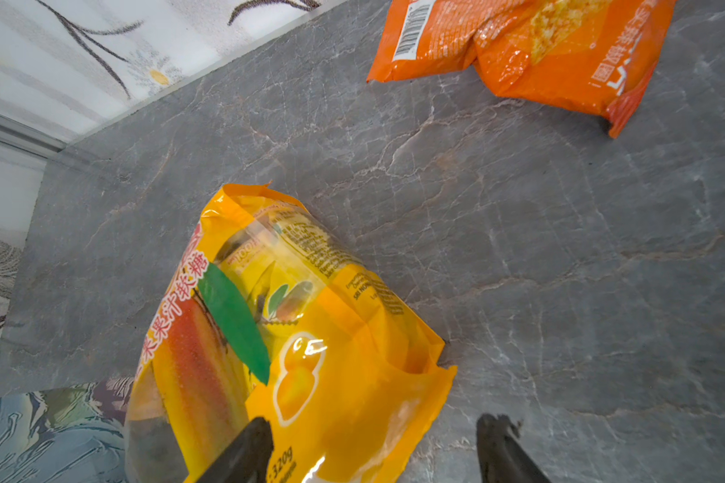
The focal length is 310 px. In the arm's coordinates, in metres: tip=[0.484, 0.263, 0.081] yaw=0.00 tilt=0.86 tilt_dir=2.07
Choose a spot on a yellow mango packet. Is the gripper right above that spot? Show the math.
Yellow mango packet: at (282, 335)
Where the gripper would land: (386, 428)
Offset right in the picture ≈ -0.045 m
Offset up in the picture ≈ 0.030 m
Picture right, in the arm's axes = (cos(yaw), sin(yaw)) = (cos(0.00), sin(0.00)) = (1.000, 0.000)
Picture up, in the arm's axes = (-sin(yaw), cos(yaw)) = (0.000, 1.000)
Move = offset right · picture right + offset up · picture up = -0.045 · (1.000, 0.000) + 0.030 · (0.000, 1.000) = (-0.045, 0.030) m
New position = tip + move = (0.484, 0.263) + (-0.045, 0.030) = (0.439, 0.293) m
Length of the move = √((-0.045)² + 0.030²) = 0.054 m
Lined up (within 0.02 m)? 0.054 ≥ 0.02, so no
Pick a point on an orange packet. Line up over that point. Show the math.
Orange packet: at (571, 55)
Where the gripper would land: (386, 428)
Offset right in the picture ≈ 0.076 m
Offset up in the picture ≈ 0.141 m
Picture right, in the arm's axes = (cos(yaw), sin(yaw)) = (cos(0.00), sin(0.00)) = (1.000, 0.000)
Picture up, in the arm's axes = (-sin(yaw), cos(yaw)) = (0.000, 1.000)
Move = offset right · picture right + offset up · picture up = 0.076 · (1.000, 0.000) + 0.141 · (0.000, 1.000) = (0.076, 0.141) m
New position = tip + move = (0.484, 0.263) + (0.076, 0.141) = (0.560, 0.404) m
Length of the move = √(0.076² + 0.141²) = 0.160 m
Lined up before the move (within 0.02 m)? 0.160 ≥ 0.02, so no
